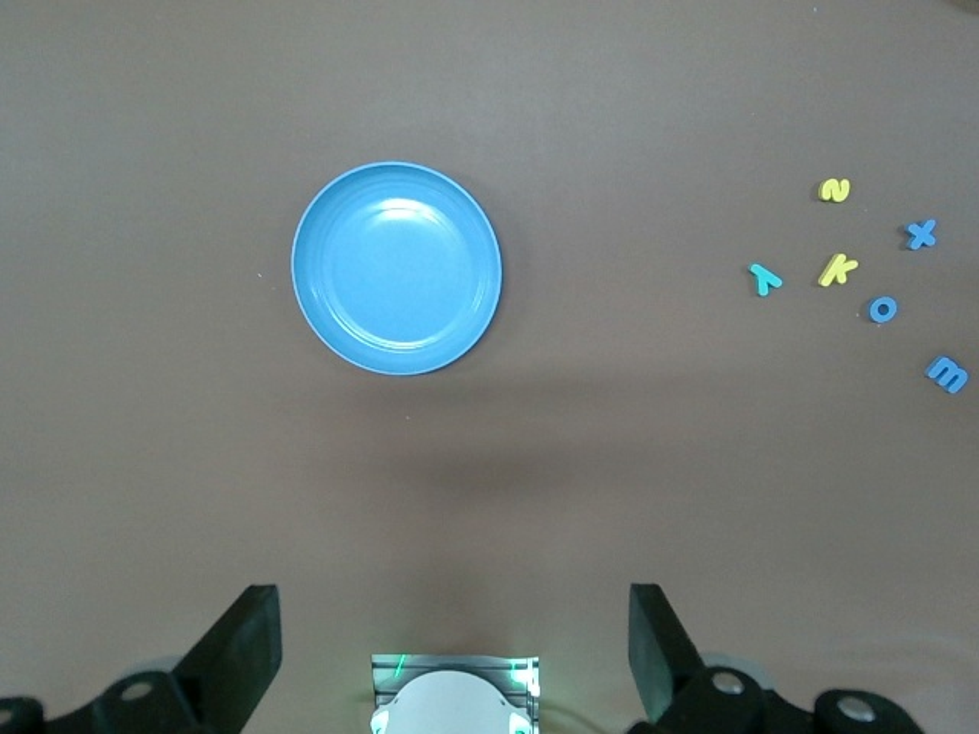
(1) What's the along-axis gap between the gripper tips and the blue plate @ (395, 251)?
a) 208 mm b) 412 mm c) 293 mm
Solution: b) 412 mm
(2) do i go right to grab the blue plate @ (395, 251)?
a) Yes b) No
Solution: b) No
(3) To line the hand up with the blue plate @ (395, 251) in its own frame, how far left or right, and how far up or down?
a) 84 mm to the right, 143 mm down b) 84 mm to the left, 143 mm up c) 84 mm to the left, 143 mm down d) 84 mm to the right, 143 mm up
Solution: b) 84 mm to the left, 143 mm up
